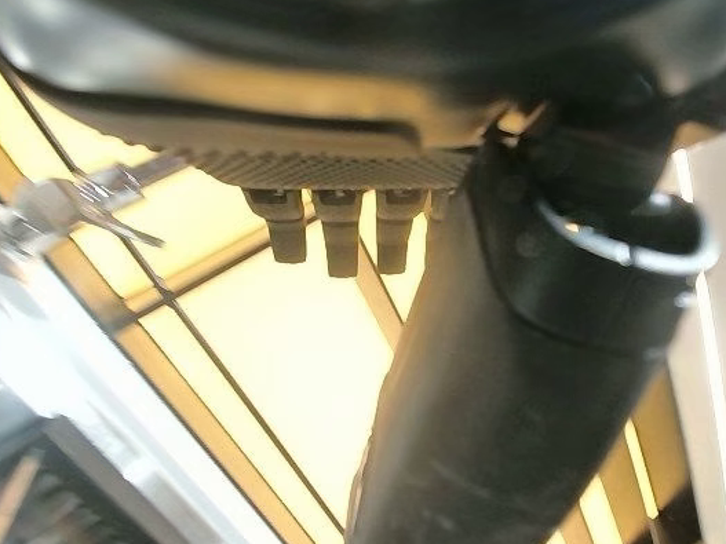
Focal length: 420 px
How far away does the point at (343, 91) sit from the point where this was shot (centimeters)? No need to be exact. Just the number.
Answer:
5
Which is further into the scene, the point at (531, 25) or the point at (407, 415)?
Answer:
point at (407, 415)
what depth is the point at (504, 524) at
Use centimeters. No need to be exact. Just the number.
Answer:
6
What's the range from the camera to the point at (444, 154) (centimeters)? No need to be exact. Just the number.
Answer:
7
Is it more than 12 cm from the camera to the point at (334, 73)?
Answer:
Nope
